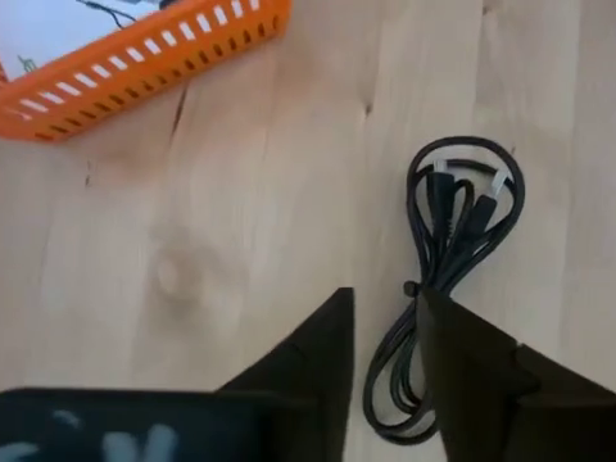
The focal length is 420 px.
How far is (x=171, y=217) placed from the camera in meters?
0.192

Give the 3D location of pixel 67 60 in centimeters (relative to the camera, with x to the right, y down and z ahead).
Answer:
(-8.1, -5.8, 14.6)

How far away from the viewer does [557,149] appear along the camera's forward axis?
0.186m

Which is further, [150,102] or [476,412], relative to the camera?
[150,102]

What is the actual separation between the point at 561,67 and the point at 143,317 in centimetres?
22.6

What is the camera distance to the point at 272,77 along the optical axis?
197 millimetres

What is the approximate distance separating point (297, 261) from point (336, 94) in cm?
8.0

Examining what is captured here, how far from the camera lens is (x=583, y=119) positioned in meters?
0.187

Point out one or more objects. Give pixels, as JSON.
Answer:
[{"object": "black coiled cable", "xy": [451, 243]}]

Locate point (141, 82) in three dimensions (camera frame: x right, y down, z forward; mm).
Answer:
(-70, -63, 181)

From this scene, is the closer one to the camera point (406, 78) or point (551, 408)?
point (551, 408)

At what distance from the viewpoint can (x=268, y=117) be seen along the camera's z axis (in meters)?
0.195

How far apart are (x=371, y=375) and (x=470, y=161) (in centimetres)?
10.5

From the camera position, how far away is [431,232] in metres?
0.181

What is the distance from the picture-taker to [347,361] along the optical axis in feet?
0.274

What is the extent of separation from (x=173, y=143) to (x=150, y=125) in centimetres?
1.4

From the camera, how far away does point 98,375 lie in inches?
7.32
